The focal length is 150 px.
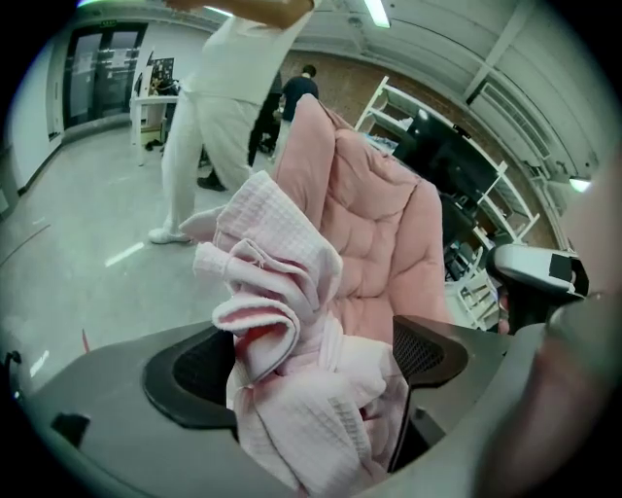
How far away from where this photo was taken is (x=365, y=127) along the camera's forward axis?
2044 millimetres

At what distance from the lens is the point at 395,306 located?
0.483m

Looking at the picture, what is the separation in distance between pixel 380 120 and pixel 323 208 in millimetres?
2562

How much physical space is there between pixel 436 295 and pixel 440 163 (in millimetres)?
1920

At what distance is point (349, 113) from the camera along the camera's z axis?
6.908 ft

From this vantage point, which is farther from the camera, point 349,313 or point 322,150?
point 349,313

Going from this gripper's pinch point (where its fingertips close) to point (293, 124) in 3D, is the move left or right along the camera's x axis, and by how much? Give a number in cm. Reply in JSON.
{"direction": "left", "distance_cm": 4.9}

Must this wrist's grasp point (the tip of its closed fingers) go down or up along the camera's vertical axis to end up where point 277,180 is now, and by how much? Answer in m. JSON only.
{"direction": "up", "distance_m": 0.166}

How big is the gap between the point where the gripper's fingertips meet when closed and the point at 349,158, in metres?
0.386

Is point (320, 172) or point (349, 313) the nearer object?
point (320, 172)

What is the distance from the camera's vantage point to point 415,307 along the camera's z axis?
430mm

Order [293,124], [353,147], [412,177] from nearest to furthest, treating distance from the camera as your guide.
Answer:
1. [293,124]
2. [353,147]
3. [412,177]

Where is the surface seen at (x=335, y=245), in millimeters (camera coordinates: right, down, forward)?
(64, -9, 434)

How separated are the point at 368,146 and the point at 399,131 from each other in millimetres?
2234

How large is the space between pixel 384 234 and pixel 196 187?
161.8 cm

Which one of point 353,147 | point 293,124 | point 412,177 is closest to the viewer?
point 293,124

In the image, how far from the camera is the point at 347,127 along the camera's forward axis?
1.130 feet

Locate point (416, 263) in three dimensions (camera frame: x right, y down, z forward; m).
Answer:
(0.386, 0.055, 0.493)

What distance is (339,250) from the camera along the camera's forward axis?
453 mm

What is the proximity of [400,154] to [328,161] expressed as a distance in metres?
1.951

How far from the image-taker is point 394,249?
0.523 m

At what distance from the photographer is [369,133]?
212.5cm

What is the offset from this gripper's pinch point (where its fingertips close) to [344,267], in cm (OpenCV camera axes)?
(9.1, 1.1, 36.8)

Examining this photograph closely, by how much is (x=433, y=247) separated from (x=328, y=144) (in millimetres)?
504

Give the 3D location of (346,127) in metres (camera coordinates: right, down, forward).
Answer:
(0.091, -0.342, 0.344)

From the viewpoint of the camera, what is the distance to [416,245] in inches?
19.20
